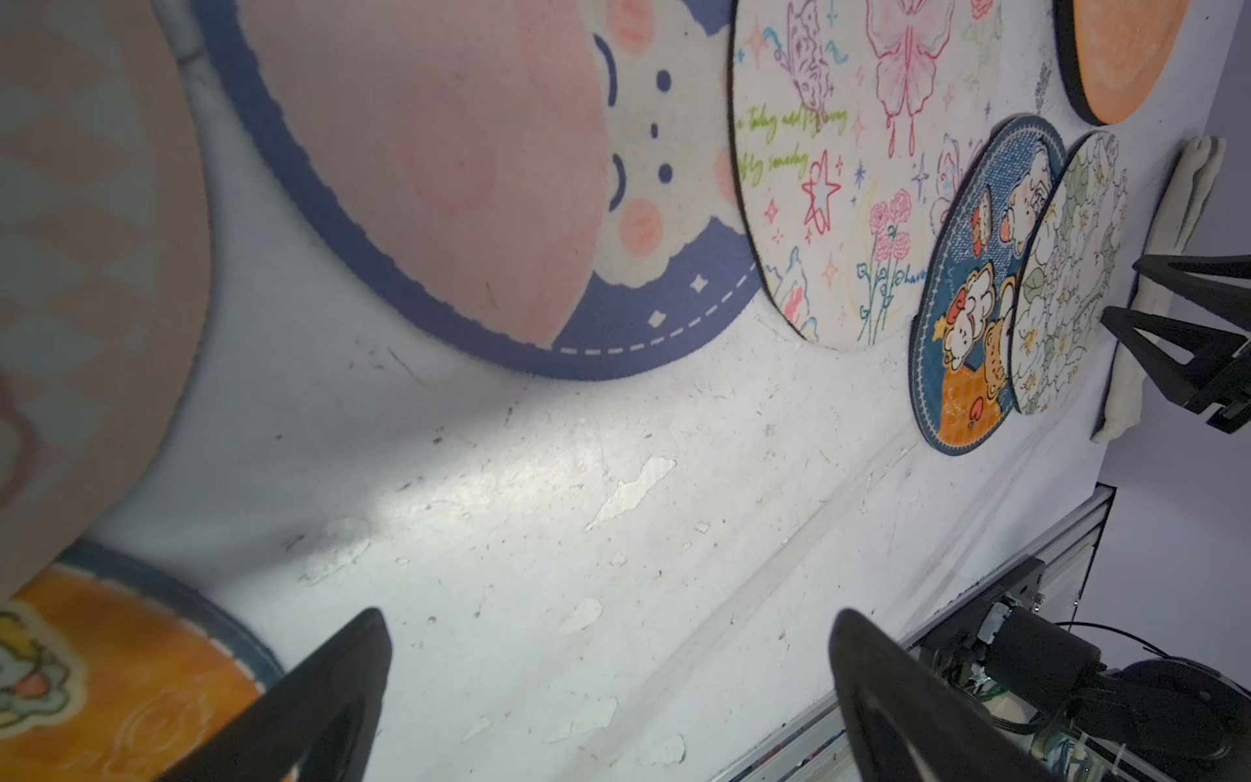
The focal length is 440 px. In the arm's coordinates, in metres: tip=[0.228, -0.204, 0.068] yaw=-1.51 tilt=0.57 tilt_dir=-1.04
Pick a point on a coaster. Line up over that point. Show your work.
Coaster: at (962, 330)
Where the gripper would land: (538, 524)
Offset right in the picture ≈ 0.248 m
Offset up in the picture ≈ 0.044 m
Picture right, in the arm's axes = (cos(yaw), sin(yaw)) = (cos(-1.51), sin(-1.51)) = (0.061, -0.998)
Picture up, in the arm's axes = (-sin(yaw), cos(yaw)) = (0.998, 0.061)
Move = offset right * picture right + offset up * picture up = 0.248 * (0.061, -0.998) + 0.044 * (0.998, 0.061) = (0.059, -0.245) m
Goal = tip + move = (0.228, -0.204) + (0.059, -0.245) = (0.287, -0.449) m
Length of the move = sqrt(0.059^2 + (-0.245)^2) = 0.252 m
Lined up to begin with (within 0.02 m)? 0.252 >= 0.02, so no
